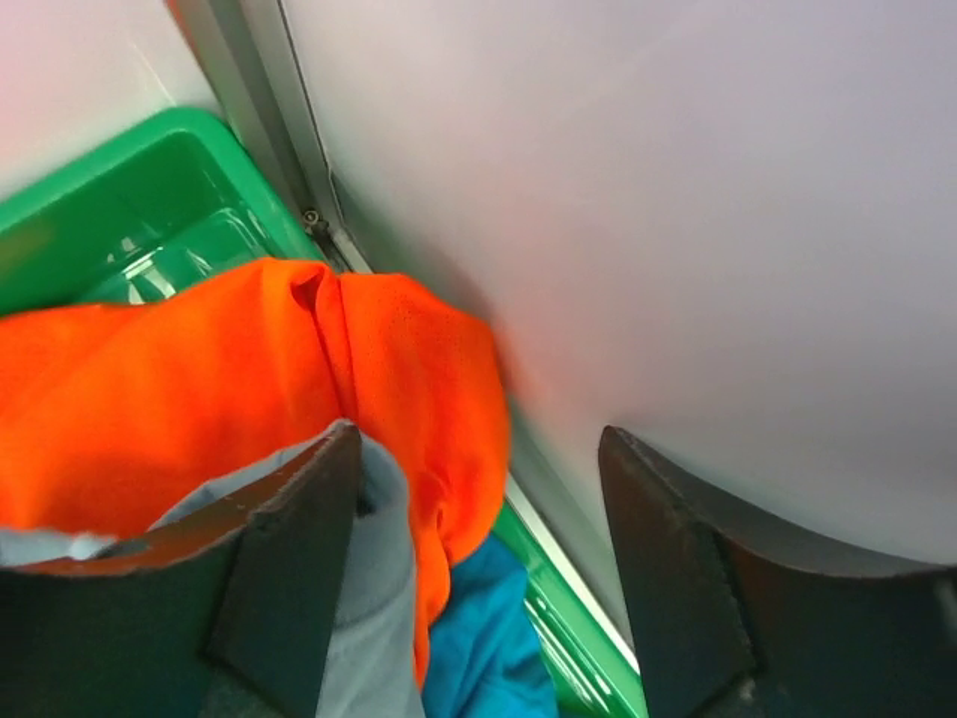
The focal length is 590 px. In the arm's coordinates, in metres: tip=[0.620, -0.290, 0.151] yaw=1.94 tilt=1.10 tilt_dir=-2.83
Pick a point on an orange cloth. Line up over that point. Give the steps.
Orange cloth: at (130, 404)
Going straight down, the gripper lands at: (464, 454)
Offset right in the picture ~ -0.113 m
Offset up in the picture ~ 0.018 m
Picture right, in the arm's axes = (cos(yaw), sin(yaw)) = (cos(1.94), sin(1.94)) = (-0.361, 0.933)
Picture up, in the arm's axes = (-sin(yaw), cos(yaw)) = (-0.933, -0.361)
Move = offset right * picture right + offset up * picture up = -0.113 * (-0.361, 0.933) + 0.018 * (-0.933, -0.361) = (0.024, -0.112) m
New position = tip + move = (0.620, -0.290) + (0.024, -0.112) = (0.644, -0.402) m
Distance to move = sqrt(0.024**2 + (-0.112)**2) = 0.115 m
Lined up before moving (within 0.02 m)? 0.115 >= 0.02, so no
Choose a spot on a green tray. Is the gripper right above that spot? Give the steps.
Green tray: at (168, 205)
Going straight down, the gripper lands at: (464, 454)
Offset right in the picture ~ -0.126 m
Offset up in the picture ~ 0.111 m
Picture right, in the arm's axes = (cos(yaw), sin(yaw)) = (cos(1.94), sin(1.94)) = (-0.361, 0.933)
Picture up, in the arm's axes = (-sin(yaw), cos(yaw)) = (-0.933, -0.361)
Move = offset right * picture right + offset up * picture up = -0.126 * (-0.361, 0.933) + 0.111 * (-0.933, -0.361) = (-0.058, -0.158) m
New position = tip + move = (0.620, -0.290) + (-0.058, -0.158) = (0.562, -0.448) m
Distance to move = sqrt((-0.058)**2 + (-0.158)**2) = 0.168 m
Lined up (within 0.02 m)? 0.168 >= 0.02, so no
